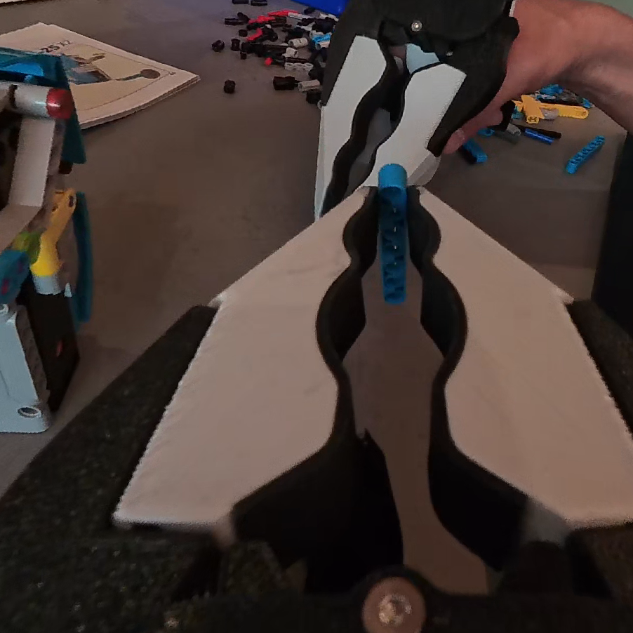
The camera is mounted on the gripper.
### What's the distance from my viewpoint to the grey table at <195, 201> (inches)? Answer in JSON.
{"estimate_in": 12.3}

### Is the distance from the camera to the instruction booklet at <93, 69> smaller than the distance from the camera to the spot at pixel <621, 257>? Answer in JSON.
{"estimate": false}

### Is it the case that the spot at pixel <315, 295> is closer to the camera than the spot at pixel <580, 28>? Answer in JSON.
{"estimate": true}

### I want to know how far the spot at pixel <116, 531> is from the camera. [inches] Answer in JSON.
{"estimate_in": 2.7}

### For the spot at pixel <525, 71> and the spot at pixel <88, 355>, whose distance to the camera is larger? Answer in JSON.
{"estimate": "spot at pixel <525, 71>"}

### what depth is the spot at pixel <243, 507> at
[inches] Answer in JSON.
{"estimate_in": 2.7}

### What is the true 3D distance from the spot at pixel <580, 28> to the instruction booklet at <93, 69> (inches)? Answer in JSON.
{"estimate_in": 12.5}

